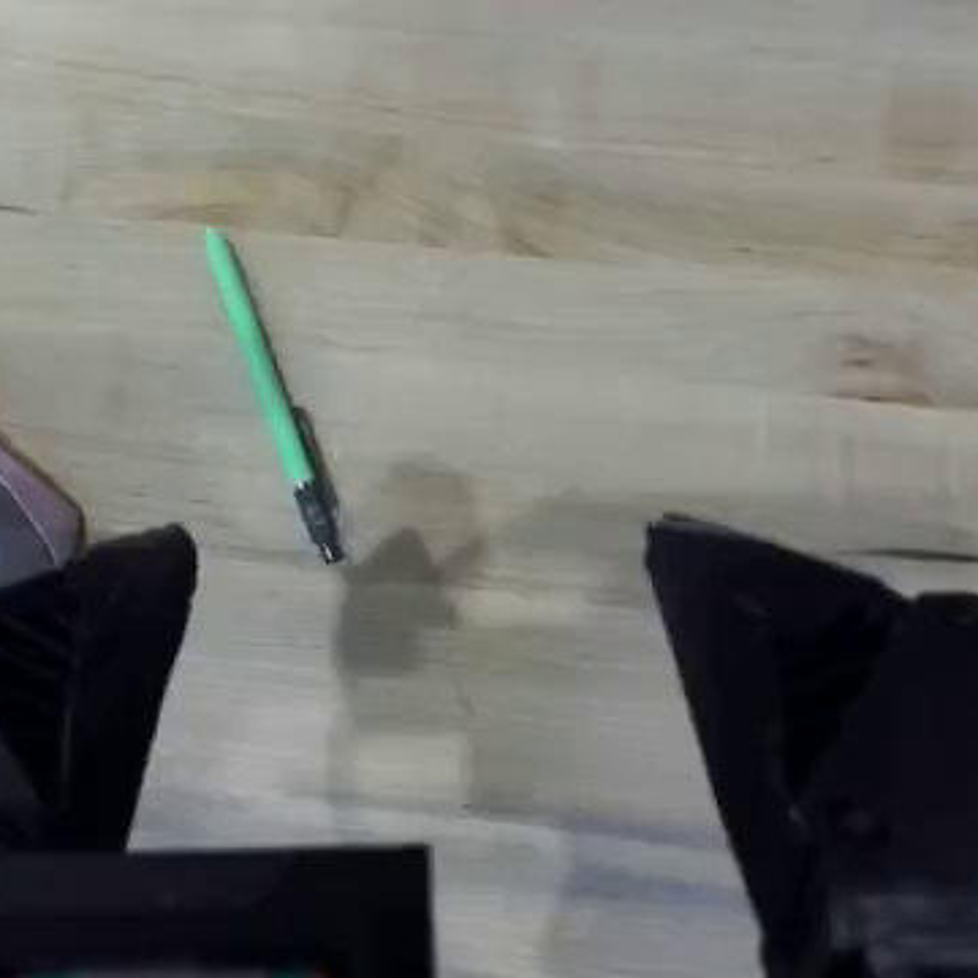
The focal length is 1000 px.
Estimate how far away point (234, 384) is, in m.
0.41
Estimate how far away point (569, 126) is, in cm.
40.9
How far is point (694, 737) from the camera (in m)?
0.39
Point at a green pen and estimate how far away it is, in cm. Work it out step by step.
Pixel: (267, 395)
Edges: (211, 228), (338, 560)
Size in pixels = √((338 - 211)² + (560 - 228)²) = 355 px
Real size ≈ 14.7 cm
Distance = focal length · real size / size in pixels = 1000 · 14.7 / 355 = 41.4 cm
